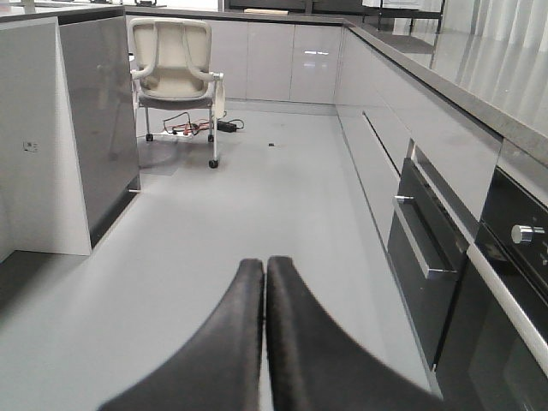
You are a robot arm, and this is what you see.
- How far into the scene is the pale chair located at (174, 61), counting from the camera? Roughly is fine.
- About 2.3 m.
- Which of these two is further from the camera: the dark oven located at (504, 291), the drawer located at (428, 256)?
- The drawer.
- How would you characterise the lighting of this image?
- The scene is brightly and fairly evenly lit.
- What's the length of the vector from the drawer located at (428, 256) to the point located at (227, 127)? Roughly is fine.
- About 2.5 m.
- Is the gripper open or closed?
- The gripper appears to be closed or very nearly closed.
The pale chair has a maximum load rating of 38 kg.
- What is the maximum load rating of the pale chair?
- 38 kg
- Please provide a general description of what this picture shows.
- The picture shows a kitchen-like room with a smooth grey floor, pale cabinets, dark built-in panels and a pale chair towards the back, with dark gripper fingers in the foreground.
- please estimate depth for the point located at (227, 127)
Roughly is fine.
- About 3.4 m.
